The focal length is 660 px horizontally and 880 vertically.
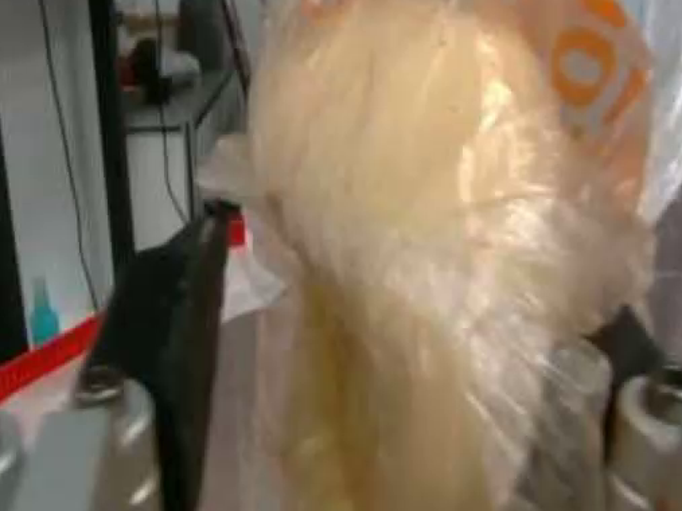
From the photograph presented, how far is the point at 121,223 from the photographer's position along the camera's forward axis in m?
1.334

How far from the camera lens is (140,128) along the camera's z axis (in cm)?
169.1

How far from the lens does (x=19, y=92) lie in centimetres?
100.7

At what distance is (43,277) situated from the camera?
108.4 cm

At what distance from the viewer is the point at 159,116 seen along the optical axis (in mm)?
1806

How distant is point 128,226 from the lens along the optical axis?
4.427ft

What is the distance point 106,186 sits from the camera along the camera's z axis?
51.35 inches
